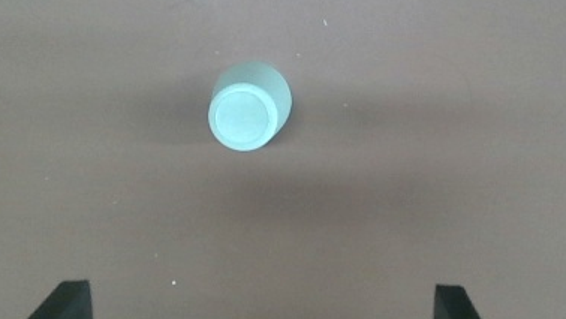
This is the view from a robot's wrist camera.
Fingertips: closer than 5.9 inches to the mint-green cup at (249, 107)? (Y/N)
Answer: N.
